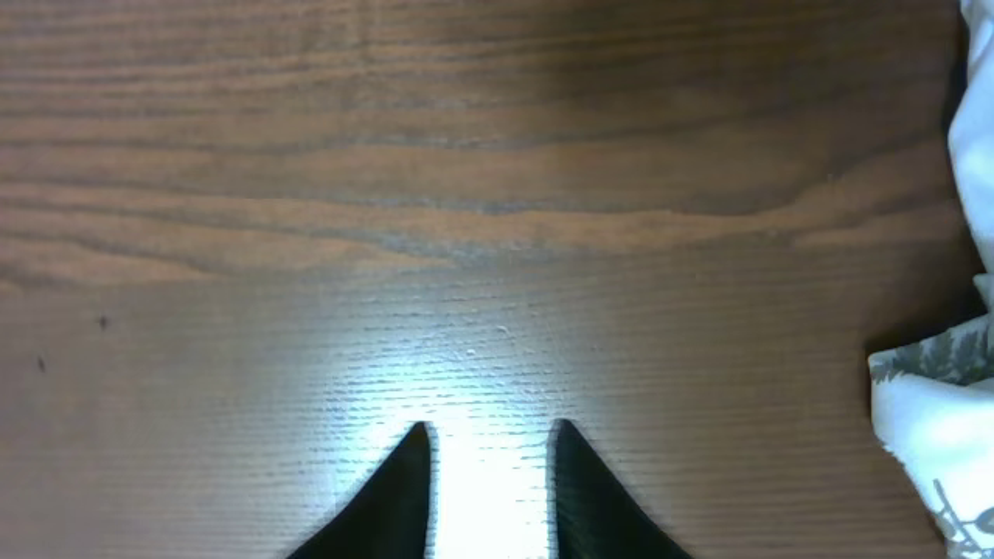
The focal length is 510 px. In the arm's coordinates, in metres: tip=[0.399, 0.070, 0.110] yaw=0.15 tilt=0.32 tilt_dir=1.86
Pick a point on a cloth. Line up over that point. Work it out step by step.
Cloth: pixel (934, 374)
Spot straight below the gripper: (506, 327)
Error right in the image ≈ 0.164 m
Error up in the image ≈ -0.012 m
Image right, in the arm's axes = (cos(yaw), sin(yaw)) = (cos(0.15), sin(0.15)) = (0.989, 0.149)
Image up, in the arm's axes = (-sin(yaw), cos(yaw)) = (-0.149, 0.989)
Move = error right × image right + error up × image up = 0.164 × (0.989, 0.149) + (-0.012) × (-0.149, 0.989) = (0.164, 0.013) m
Target = tip + move = (0.399, 0.070) + (0.164, 0.013) = (0.563, 0.083) m
Distance to move = √(0.164² + 0.013²) = 0.165 m
Lined up to begin with (within 0.02 m)? 0.165 ≥ 0.02, so no
